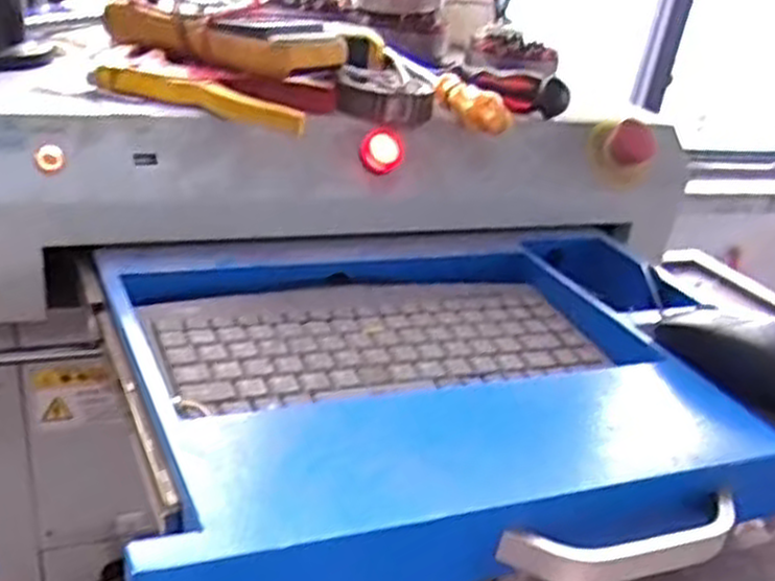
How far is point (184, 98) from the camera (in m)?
0.569
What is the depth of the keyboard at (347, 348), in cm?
54.2
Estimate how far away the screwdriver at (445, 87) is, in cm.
67.3
